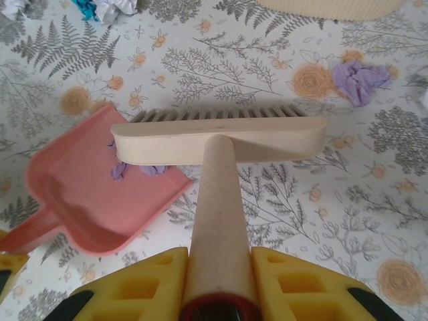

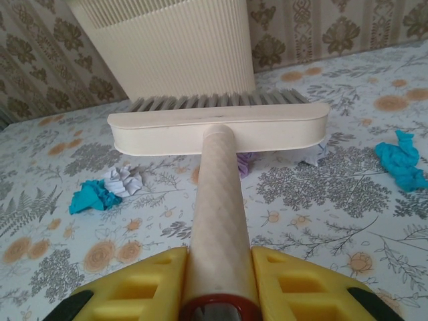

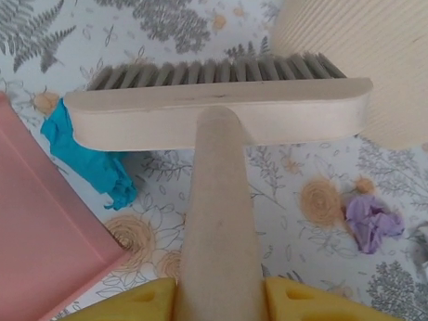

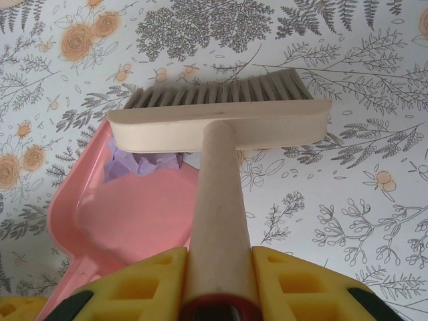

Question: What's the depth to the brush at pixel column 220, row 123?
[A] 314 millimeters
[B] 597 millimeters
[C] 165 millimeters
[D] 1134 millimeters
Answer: C

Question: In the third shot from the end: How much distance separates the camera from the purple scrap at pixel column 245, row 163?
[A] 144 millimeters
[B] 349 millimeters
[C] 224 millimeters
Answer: B

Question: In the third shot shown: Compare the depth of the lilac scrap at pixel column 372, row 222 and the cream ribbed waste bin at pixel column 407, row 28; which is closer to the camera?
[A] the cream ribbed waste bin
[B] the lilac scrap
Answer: A

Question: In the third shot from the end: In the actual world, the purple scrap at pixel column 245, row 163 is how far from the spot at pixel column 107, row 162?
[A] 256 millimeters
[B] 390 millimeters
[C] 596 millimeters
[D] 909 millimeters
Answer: A

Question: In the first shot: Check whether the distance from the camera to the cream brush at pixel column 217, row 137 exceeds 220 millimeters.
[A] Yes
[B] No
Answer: B

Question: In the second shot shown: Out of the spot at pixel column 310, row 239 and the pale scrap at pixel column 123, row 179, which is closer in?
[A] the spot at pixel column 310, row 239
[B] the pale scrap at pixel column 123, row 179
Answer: A

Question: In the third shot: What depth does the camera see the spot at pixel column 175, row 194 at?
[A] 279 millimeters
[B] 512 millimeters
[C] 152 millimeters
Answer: A

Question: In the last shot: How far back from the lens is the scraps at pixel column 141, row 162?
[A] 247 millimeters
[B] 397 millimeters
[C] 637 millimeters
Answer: A

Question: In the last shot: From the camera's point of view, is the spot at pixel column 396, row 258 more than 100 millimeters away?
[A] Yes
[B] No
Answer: A

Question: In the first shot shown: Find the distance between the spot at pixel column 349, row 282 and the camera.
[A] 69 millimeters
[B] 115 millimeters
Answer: A

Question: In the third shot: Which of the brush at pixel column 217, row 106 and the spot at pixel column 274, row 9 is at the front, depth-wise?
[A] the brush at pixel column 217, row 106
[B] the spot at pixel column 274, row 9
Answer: A

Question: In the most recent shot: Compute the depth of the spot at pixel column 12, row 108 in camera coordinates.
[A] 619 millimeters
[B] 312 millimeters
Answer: B

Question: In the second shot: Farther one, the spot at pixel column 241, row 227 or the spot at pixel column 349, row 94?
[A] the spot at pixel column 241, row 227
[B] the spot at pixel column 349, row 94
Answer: B

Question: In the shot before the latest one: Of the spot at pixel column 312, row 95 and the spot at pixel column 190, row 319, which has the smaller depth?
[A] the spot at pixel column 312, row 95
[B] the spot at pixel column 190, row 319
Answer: B

